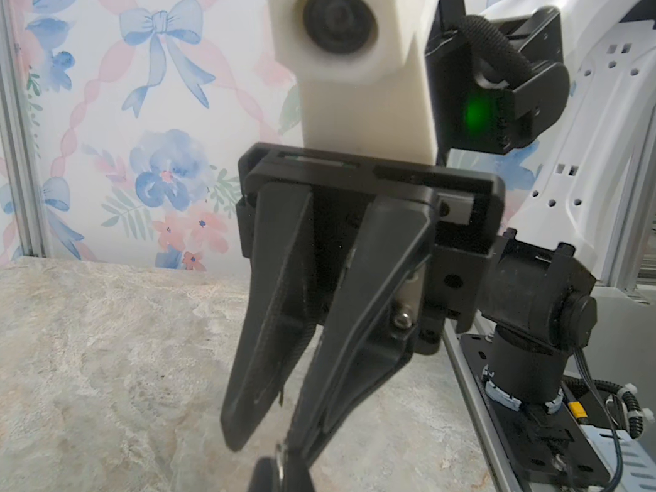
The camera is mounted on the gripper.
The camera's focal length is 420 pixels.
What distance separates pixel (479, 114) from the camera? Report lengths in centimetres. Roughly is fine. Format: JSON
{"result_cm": 24}

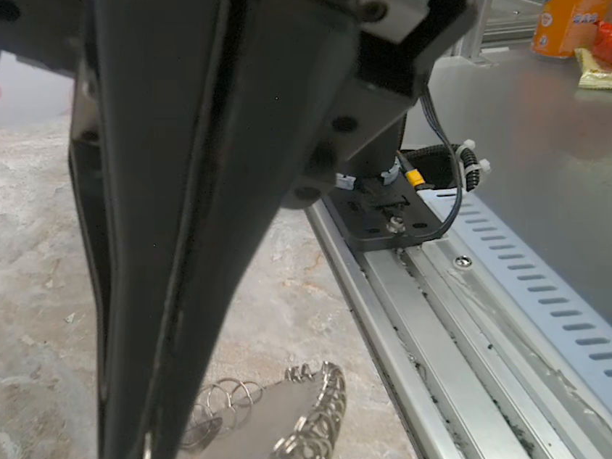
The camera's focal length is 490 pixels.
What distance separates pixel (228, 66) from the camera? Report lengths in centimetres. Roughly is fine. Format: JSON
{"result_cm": 8}

